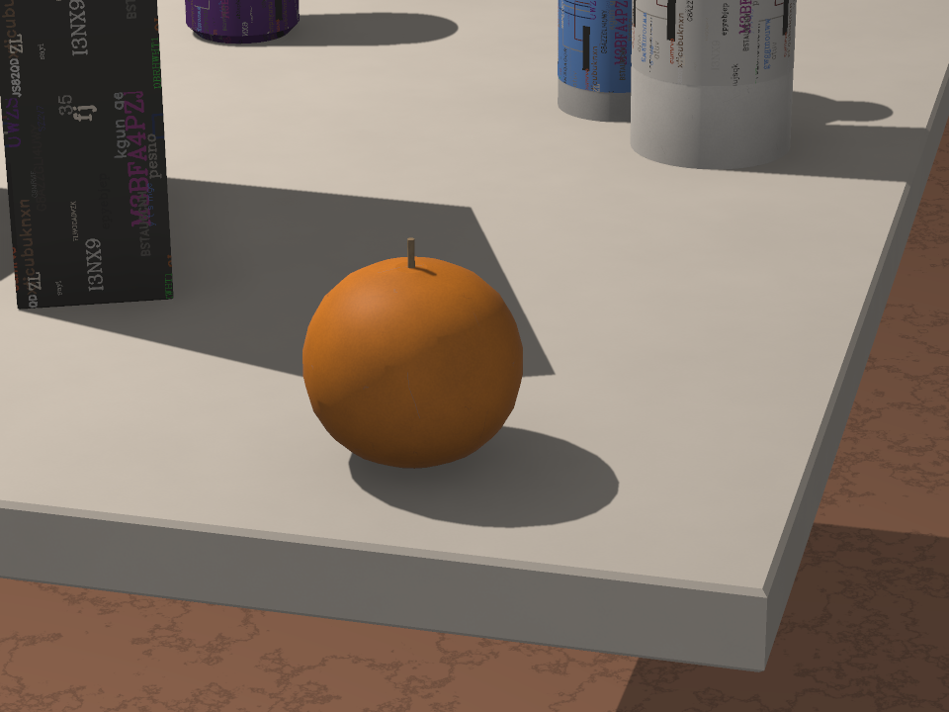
> is the spot at pixel (664, 45) further away than 50 cm from cam
Yes.
> So how much further back is the spot at pixel (554, 12) than the spot at pixel (829, 181), then (cm)?
27.5
> Which is at less depth: the spot at pixel (185, 80) or the spot at pixel (107, 78)?
spot at pixel (107, 78)
